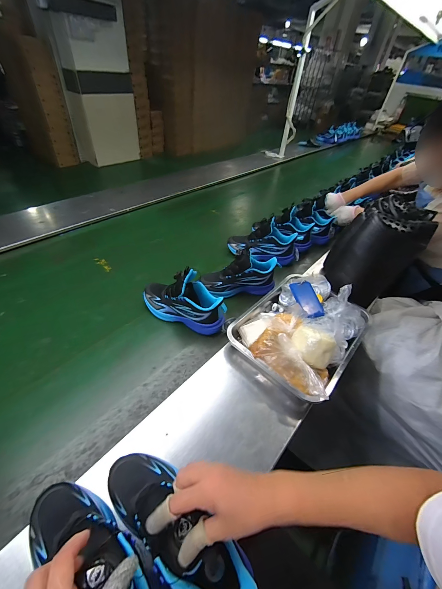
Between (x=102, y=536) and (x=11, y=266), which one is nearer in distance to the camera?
(x=102, y=536)

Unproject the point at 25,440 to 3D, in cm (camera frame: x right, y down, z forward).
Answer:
(-36.4, 27.3, 46.7)

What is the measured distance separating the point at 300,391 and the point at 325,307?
0.867ft

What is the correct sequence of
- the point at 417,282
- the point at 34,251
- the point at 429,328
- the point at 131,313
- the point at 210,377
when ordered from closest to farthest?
1. the point at 210,377
2. the point at 131,313
3. the point at 429,328
4. the point at 34,251
5. the point at 417,282

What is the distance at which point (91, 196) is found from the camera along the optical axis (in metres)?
1.174

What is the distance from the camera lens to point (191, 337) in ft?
2.220

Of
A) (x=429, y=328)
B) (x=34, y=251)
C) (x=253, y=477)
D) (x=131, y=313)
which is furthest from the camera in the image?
(x=34, y=251)

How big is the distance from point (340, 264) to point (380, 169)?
1173mm

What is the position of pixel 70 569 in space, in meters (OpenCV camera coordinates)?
(-0.142, 0.260, 0.237)

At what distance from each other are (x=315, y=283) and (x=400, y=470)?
1.583 feet

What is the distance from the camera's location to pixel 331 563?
805 mm

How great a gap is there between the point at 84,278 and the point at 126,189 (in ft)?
2.464

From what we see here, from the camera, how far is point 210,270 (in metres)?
0.862

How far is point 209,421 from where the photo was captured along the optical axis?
50.0cm

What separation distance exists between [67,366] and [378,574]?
1.067 metres

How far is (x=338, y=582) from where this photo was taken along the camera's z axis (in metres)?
0.777

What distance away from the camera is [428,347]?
0.744 metres

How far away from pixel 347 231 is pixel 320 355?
458 millimetres

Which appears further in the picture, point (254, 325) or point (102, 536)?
point (254, 325)

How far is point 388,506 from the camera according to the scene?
0.866ft

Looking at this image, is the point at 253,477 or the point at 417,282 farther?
the point at 417,282

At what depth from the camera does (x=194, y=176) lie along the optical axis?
61.82 inches

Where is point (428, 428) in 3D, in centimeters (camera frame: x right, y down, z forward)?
(58.1, 37.4, 70.1)
